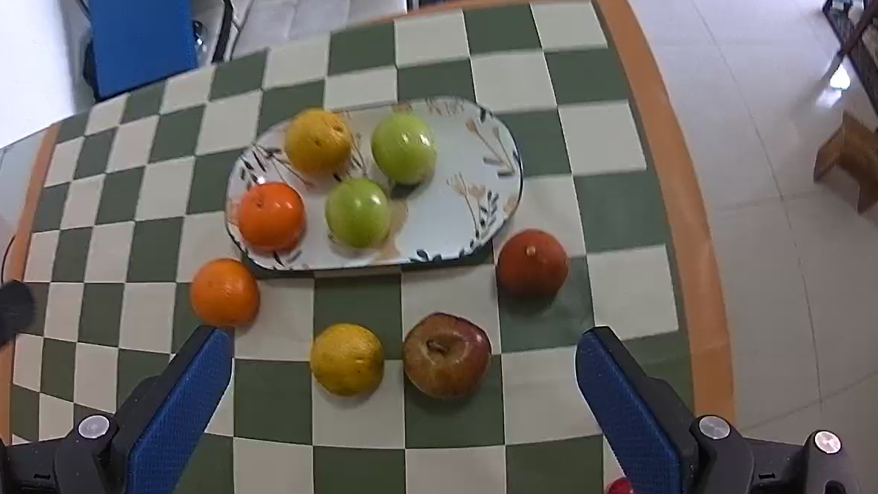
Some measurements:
Does the small yellow citrus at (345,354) come in narrower than 3cm?
Answer:
No.
Could you work out how the plate at (448,217) must move to reach the small yellow citrus at (345,354), in terms of the camera's left/right, up/down and forward/back? Give it in centimetres.
Answer:
8cm left / 10cm down / 7cm back.
